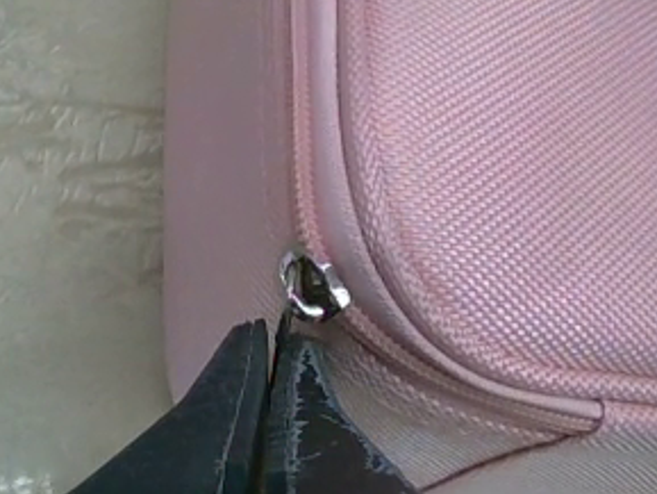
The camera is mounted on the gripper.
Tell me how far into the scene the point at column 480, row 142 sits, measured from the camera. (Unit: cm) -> 14.8 cm
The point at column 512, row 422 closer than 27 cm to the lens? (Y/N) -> Y
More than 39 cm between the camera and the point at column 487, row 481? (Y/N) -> N
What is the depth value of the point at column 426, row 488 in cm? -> 17.5 cm
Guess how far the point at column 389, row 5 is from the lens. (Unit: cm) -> 15.3 cm
